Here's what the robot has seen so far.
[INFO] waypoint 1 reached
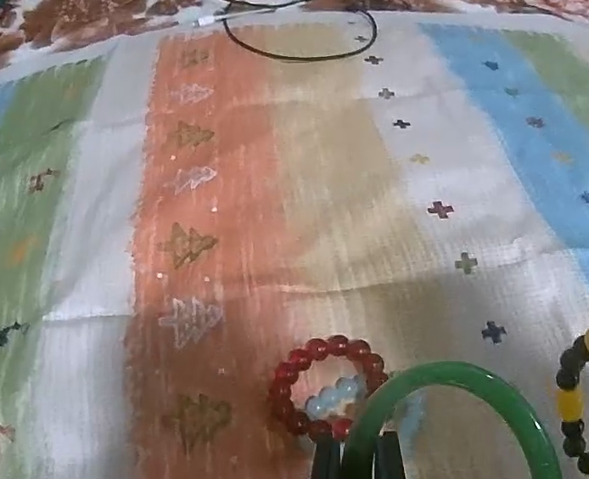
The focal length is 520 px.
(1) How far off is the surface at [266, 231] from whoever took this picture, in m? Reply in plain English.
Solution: About 0.379 m from the camera.
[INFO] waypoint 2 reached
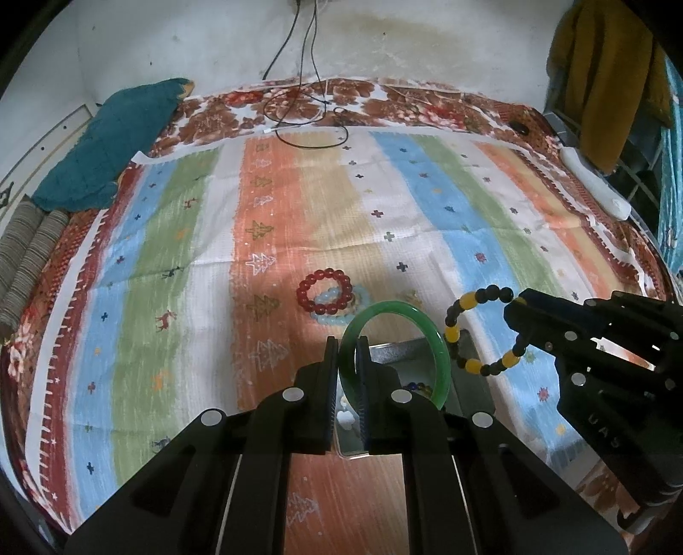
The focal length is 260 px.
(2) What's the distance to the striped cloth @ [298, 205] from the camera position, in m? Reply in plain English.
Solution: It's about 0.420 m away.
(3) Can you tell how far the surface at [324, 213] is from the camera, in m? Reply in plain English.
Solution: The depth is 0.412 m.
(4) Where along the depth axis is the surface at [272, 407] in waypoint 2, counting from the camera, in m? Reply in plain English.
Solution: Its depth is about 0.071 m.
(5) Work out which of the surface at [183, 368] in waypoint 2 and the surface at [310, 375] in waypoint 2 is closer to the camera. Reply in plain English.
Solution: The nearer one is the surface at [310, 375] in waypoint 2.
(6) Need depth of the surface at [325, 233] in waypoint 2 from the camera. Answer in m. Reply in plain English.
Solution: The surface at [325, 233] in waypoint 2 sits about 0.386 m away.
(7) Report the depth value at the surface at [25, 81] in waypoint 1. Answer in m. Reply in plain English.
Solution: It's roughly 0.571 m from the lens.
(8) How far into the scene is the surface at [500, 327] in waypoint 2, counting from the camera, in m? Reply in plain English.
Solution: Its depth is about 0.306 m.
